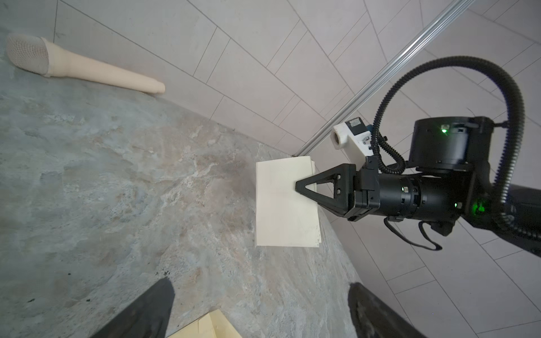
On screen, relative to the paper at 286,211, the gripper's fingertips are lower.
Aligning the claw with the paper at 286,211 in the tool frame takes 4 cm right and 9 cm down.
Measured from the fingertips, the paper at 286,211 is 21 cm away.
